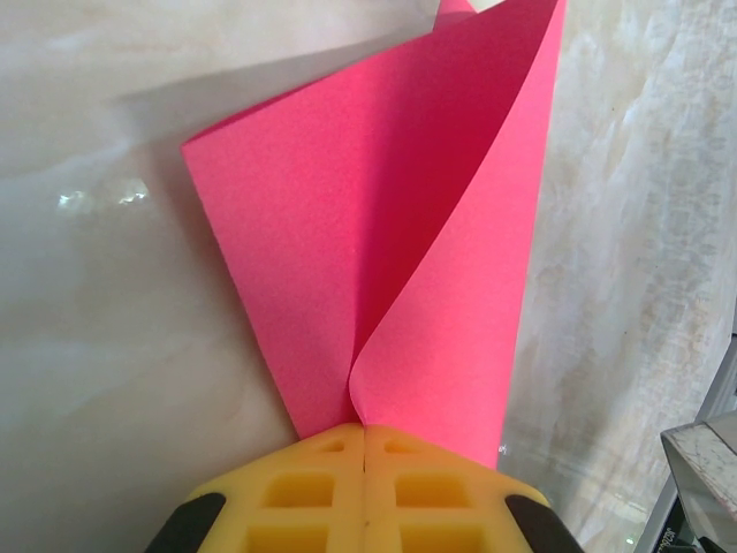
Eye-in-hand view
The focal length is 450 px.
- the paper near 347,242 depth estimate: 7.7 cm.
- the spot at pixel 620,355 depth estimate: 20.9 cm.
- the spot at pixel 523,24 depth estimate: 7.6 cm.
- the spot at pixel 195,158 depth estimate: 6.1 cm.
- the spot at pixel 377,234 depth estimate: 8.0 cm.
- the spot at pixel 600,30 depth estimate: 14.5 cm.
